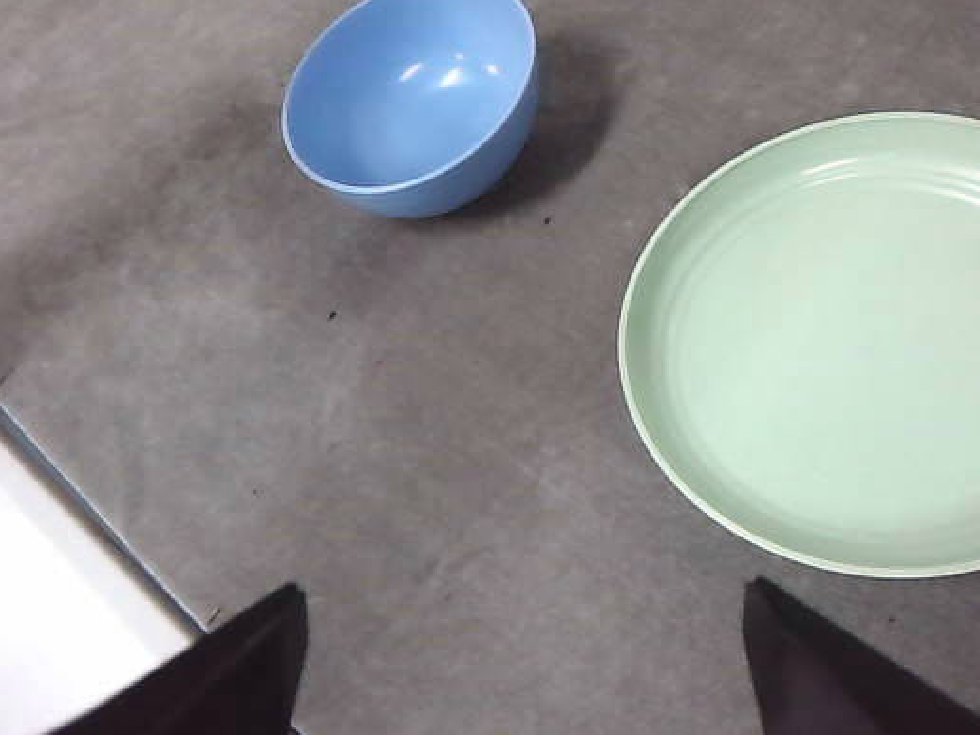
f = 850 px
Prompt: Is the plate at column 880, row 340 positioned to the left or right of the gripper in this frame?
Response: right

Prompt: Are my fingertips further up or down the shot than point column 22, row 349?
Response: down

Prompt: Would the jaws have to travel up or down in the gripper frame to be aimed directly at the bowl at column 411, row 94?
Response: up

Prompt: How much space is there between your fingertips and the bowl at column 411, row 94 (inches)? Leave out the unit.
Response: 16.3

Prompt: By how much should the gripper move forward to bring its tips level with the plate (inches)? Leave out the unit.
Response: 9.1

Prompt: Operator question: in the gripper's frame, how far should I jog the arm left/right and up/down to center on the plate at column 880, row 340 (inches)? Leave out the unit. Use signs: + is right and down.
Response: 5.7, 1.2

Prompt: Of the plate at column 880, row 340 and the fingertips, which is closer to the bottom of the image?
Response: the fingertips

